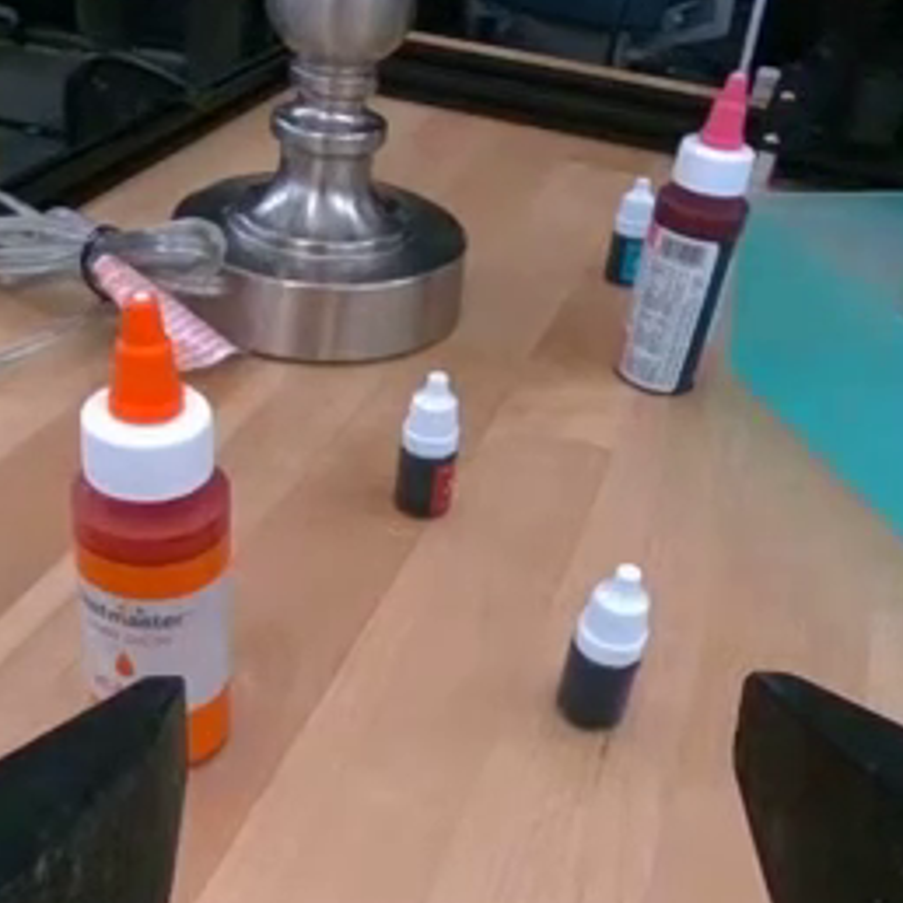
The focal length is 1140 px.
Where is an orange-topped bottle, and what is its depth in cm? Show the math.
Pixel: (145, 488)
Opposite edges: (75, 530), (229, 530)
Span in the image = 229 - 75 = 154 px
True span: about 3.3 cm
Distance = focal length * true span / span in the image = 1140 * 3.3 / 154 = 24.4 cm
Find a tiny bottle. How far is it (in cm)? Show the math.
Pixel: (435, 411)
Opposite edges: (421, 517), (436, 371)
Span in the image = sqrt((436 - 421)^2 + (517 - 371)^2) = 147 px
True span: about 4.9 cm
Distance = focal length * true span / span in the image = 1140 * 4.9 / 147 = 38.0 cm
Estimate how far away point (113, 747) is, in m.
0.09
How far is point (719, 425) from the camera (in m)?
0.45
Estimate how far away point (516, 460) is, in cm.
41.2
